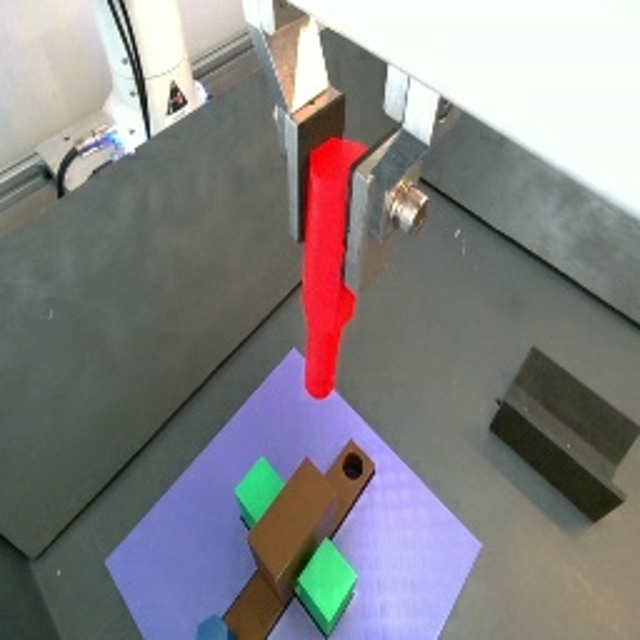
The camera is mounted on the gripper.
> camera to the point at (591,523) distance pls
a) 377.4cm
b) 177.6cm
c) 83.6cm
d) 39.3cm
d) 39.3cm
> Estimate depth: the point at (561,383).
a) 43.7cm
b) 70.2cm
a) 43.7cm
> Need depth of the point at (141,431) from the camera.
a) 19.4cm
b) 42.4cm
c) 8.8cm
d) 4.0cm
b) 42.4cm
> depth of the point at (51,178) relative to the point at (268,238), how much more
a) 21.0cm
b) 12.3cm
a) 21.0cm
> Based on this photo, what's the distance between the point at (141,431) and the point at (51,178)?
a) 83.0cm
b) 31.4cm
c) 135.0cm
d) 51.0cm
d) 51.0cm
